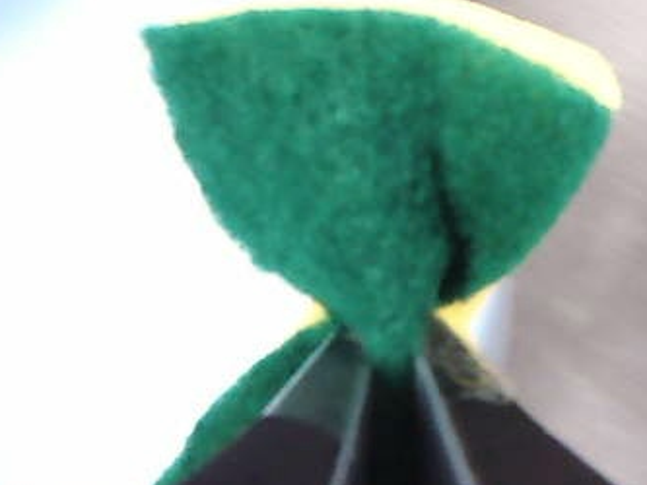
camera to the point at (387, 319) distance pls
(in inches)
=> Roughly 4.7 in.
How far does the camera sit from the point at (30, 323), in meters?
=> Around 0.270 m.
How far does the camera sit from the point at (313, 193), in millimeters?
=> Estimated at 124 mm.
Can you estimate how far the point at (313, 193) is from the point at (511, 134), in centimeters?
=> Approximately 3.0 cm.
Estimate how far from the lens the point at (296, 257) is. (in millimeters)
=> Depth: 125 mm.
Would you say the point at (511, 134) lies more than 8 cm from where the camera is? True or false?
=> true
